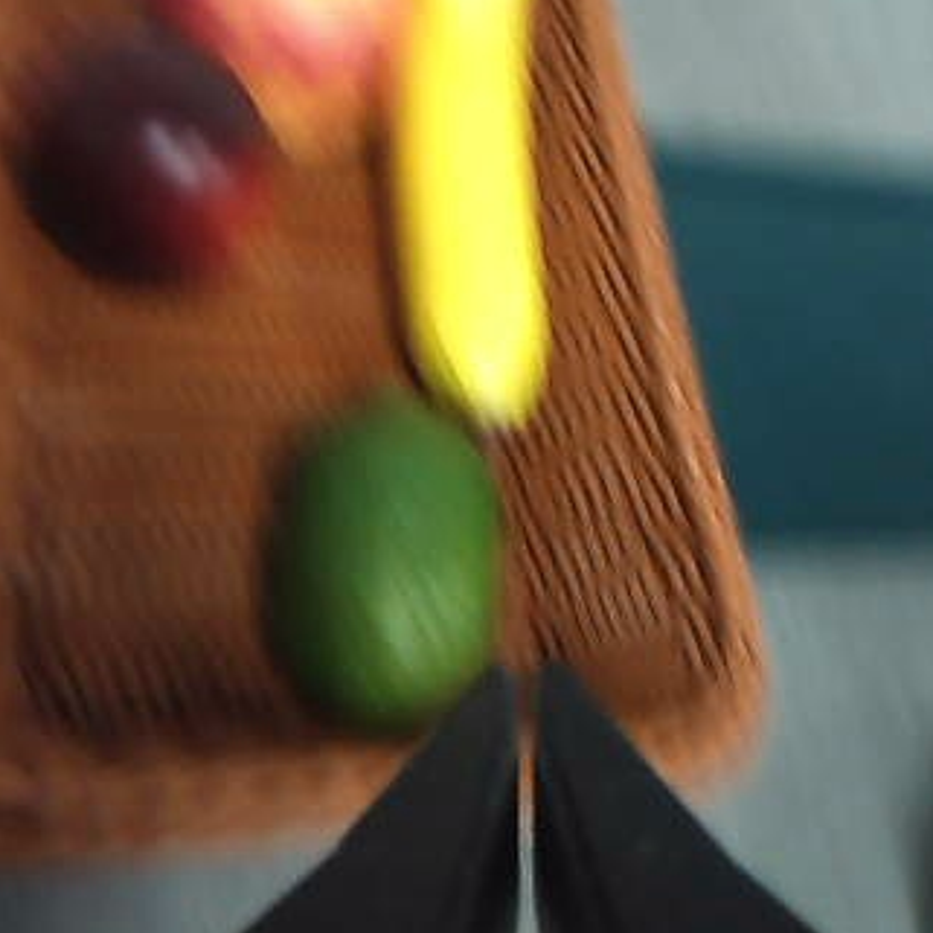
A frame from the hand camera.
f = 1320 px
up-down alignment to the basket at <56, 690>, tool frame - down: 10 cm
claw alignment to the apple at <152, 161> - left: 9 cm, up: 1 cm
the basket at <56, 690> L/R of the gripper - left
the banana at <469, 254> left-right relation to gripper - left
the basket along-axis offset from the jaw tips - 15 cm
